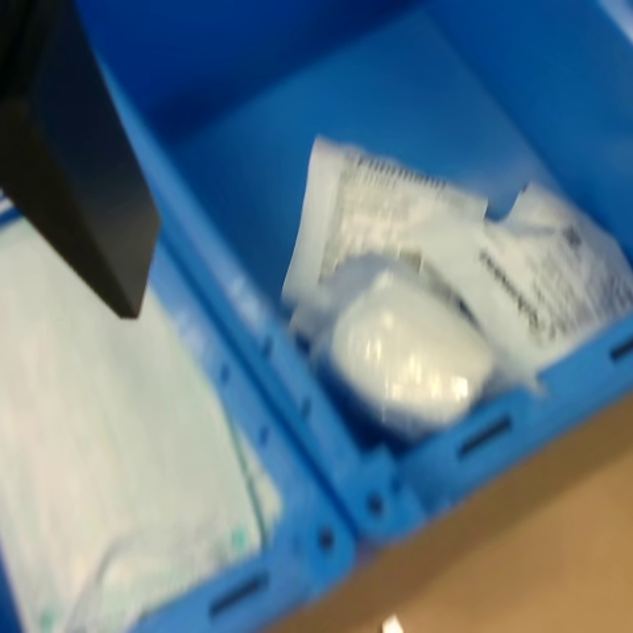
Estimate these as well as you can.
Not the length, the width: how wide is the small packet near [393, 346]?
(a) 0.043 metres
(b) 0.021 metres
a
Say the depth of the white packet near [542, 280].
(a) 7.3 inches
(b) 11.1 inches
b
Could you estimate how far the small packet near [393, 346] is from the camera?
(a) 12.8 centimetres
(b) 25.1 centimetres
b
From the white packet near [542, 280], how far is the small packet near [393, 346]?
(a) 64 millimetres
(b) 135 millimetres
a
